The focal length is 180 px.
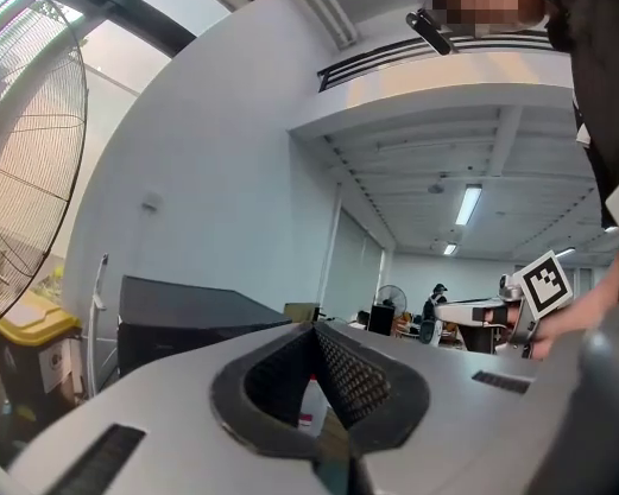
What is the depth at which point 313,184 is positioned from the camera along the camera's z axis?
82.04 inches

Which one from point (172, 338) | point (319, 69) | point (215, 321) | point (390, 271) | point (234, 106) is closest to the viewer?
point (172, 338)

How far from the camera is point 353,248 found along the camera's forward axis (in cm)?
374.2

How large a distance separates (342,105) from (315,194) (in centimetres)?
105.6

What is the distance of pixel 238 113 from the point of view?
1.17 m

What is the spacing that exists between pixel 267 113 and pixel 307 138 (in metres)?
0.50

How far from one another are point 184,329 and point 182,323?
3.4 centimetres

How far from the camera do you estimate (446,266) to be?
522.4cm

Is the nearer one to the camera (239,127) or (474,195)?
(239,127)

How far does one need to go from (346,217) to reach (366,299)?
8.920 ft

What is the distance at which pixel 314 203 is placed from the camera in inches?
84.52

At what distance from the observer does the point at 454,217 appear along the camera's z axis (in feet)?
10.44

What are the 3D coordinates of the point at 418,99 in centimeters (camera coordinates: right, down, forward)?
(82.5, -110.2, 96.9)

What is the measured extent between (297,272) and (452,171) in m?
2.46

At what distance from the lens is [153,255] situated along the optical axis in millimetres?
866

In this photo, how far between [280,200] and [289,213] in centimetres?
17.2

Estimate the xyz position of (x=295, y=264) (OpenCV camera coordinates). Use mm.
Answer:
(-156, 183, 1955)

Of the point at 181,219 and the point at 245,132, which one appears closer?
the point at 181,219

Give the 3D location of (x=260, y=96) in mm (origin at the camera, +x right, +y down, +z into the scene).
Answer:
(-449, -1371, 1296)

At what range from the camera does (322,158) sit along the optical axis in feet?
7.08

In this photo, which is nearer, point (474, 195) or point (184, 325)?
point (184, 325)

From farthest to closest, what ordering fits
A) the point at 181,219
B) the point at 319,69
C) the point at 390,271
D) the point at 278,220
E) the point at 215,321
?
the point at 390,271, the point at 319,69, the point at 278,220, the point at 181,219, the point at 215,321

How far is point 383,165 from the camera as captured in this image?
228.9 cm
